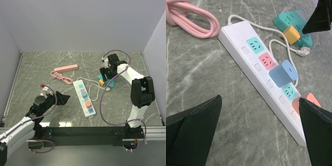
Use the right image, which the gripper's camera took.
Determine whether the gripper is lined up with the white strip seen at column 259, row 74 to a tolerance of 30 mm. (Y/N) N
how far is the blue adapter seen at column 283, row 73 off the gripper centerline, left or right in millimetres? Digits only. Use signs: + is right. 40
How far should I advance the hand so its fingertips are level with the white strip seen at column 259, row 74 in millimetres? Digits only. 104
